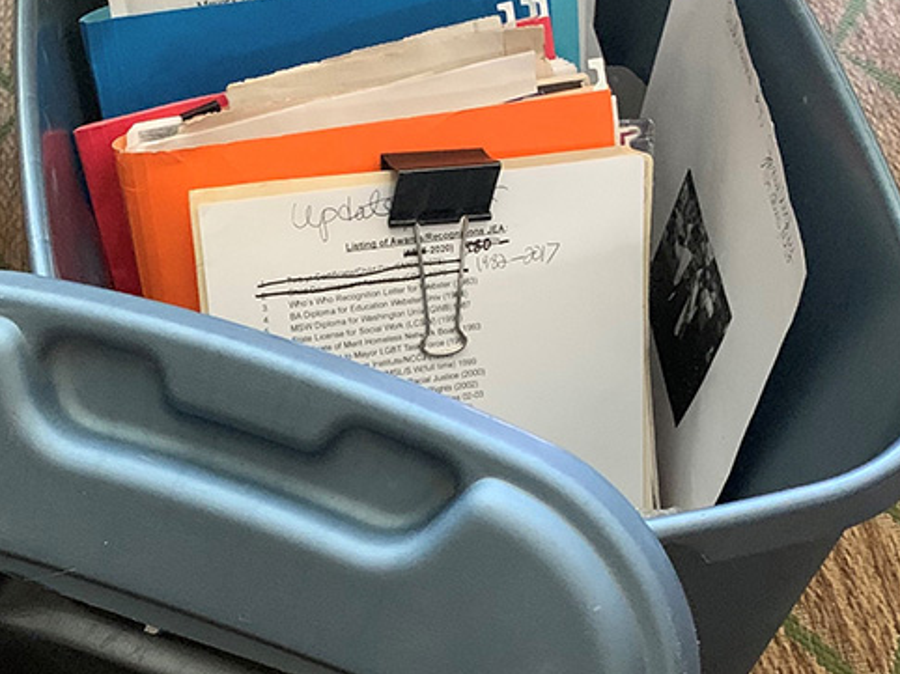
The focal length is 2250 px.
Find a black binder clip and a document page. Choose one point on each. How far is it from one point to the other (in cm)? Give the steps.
Black binder clip: at (441, 204), depth: about 111.6 cm
Document page: at (462, 294), depth: about 113.6 cm
Gap across the image: about 4.3 cm
Depth gap = 113.6 - 111.6 = 2.0 cm
Total distance = sqrt(gap across the image^2 + depth gap^2) = sqrt(4.3^2 + 2.0^2) = 4.7 cm
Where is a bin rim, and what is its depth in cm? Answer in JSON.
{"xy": [688, 523], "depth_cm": 95.7}
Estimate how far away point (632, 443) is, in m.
1.17
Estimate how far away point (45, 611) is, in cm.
96.1
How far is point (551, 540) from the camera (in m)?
0.90
